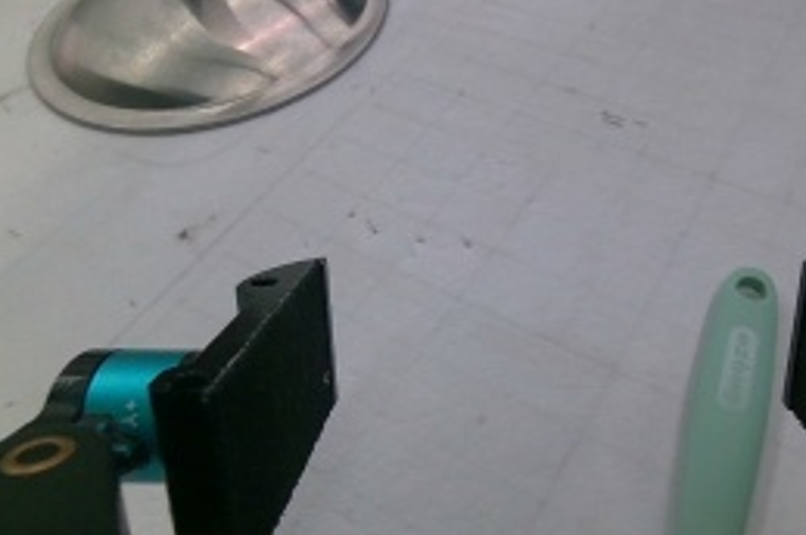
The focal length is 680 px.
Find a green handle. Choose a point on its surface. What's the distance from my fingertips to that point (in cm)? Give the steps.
Where the fingertips would meet: pixel (552, 315), depth ≈ 11.4 cm
Green handle: pixel (729, 384), depth ≈ 17.2 cm
Ahead = object depth − fingertip depth = 17.2 − 11.4 = 5.8 cm
Right of the fingertips ≈ 5.0 cm
Down from the fingertips ≈ 2.1 cm
Distance = √(ahead² + right² + down²) = √(5.8² + 5.0² + 2.1²) = 7.9 cm
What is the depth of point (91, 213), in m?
0.22
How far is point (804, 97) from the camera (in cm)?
24.1
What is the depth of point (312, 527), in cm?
15.4
